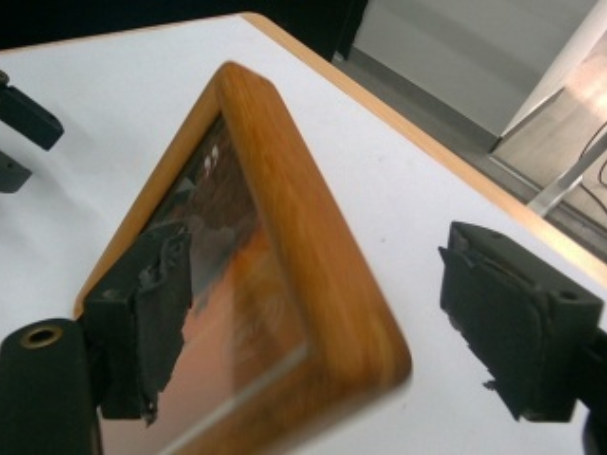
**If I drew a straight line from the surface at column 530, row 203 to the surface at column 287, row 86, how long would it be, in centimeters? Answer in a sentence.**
Taking depth into account, the surface at column 530, row 203 and the surface at column 287, row 86 are 137.4 centimeters apart.

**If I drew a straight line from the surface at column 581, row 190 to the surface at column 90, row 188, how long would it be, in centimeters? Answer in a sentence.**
Taking depth into account, the surface at column 581, row 190 and the surface at column 90, row 188 are 188.7 centimeters apart.

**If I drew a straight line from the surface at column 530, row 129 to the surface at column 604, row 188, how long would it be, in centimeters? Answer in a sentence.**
Taking depth into account, the surface at column 530, row 129 and the surface at column 604, row 188 are 38.7 centimeters apart.

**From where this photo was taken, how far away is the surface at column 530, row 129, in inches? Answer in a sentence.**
The depth of the surface at column 530, row 129 is 75.1 inches.

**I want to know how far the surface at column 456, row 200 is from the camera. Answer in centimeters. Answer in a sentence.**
The surface at column 456, row 200 has a depth from the camera of 38.7 centimeters.

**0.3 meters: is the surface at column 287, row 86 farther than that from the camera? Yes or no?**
Yes

